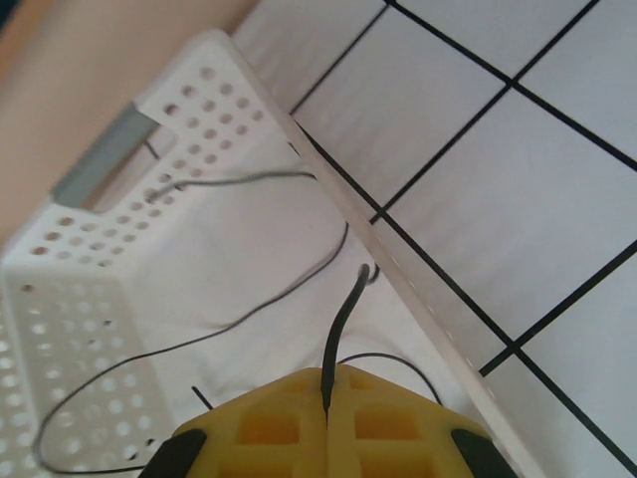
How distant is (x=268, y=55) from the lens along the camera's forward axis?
29.1 cm

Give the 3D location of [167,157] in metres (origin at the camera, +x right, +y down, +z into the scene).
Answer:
(-0.095, -0.054, 0.247)

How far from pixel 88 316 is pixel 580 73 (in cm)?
33.4

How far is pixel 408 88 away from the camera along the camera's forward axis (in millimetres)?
239

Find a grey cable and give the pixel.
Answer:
[239,179]

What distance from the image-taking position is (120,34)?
10.99 inches

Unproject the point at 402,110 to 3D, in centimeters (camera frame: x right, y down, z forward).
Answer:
(5.1, -8.1, 23.8)

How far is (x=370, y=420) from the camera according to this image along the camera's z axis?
0.069 m

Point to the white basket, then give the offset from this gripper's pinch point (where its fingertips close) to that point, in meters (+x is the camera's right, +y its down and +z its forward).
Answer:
(199, 109), offset (-0.072, -0.113, 0.138)

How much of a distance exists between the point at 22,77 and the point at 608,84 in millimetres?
352

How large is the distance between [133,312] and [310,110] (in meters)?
0.200

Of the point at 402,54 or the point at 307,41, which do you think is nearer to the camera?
the point at 402,54

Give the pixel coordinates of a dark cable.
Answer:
[338,324]

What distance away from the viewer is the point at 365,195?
9.38 inches

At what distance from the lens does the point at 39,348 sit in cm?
23.3

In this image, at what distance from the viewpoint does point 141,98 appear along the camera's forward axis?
8.48 inches

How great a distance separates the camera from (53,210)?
9.31 inches

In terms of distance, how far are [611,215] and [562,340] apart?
0.063m

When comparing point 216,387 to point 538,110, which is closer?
point 538,110

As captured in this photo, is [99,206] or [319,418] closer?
[319,418]
